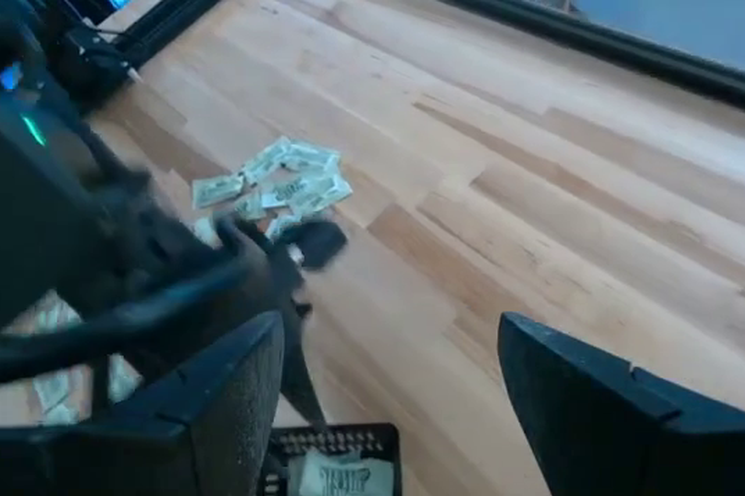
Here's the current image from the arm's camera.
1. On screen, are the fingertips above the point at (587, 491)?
Yes.
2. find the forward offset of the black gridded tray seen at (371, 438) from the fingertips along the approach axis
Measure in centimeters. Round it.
The black gridded tray seen at (371, 438): 14 centimeters.
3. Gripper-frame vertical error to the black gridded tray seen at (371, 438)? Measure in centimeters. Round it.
Go 16 centimeters down.
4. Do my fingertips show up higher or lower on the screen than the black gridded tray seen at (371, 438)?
The fingertips are higher in the photo.
